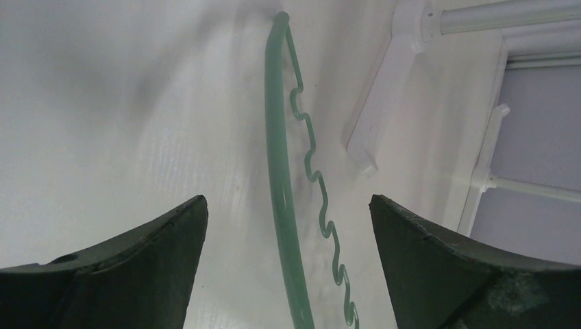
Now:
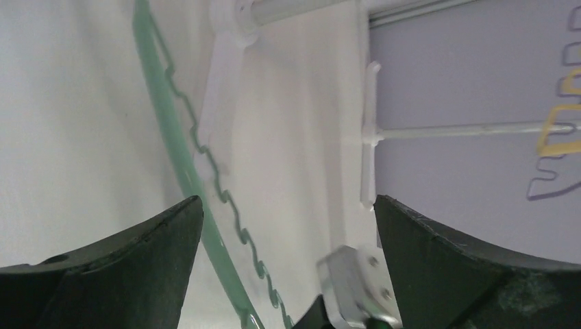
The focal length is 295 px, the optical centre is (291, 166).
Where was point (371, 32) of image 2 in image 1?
[506, 74]
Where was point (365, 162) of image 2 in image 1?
[468, 206]
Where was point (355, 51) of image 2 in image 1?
[488, 88]
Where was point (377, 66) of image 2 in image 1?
[506, 109]
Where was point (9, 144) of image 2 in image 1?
[241, 83]
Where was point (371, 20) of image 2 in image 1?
[509, 61]
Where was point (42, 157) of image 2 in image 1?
[256, 102]
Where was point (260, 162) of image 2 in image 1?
[390, 170]
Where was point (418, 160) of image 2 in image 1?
[528, 222]
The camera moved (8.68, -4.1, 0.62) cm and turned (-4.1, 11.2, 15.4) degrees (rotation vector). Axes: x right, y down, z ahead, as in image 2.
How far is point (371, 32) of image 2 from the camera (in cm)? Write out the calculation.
In image 1: (506, 74)
Lens distortion: small
Without the rotation = (506, 74) rotated by (4.1, -11.2, -15.4) degrees = (402, 18)
Parallax in x = 402 - 371 = 31 px
Pixels from centre = 402 - 291 = 111 px
Depth = (focal length * move right - pixels from centre * move ahead) / parallax = (295 * 8.68 - 111 * 0.62) / 31 = (2560.6 - 68.82) / 31 = 2491.78 / 31 = 80.4 cm
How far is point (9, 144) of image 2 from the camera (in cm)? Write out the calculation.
In image 1: (241, 83)
Lens distortion: small
Without the rotation = (241, 83) rotated by (4.1, -11.2, -15.4) degrees = (152, 80)
Parallax in x = 152 - 9 = 143 px
Pixels from centre = 152 - 291 = -139 px
Depth = (focal length * move right - pixels from centre * move ahead) / parallax = (295 * 8.68 - (-139) * 0.62) / 143 = (2560.6 - (-86.18)) / 143 = 2646.78 / 143 = 18.5 cm
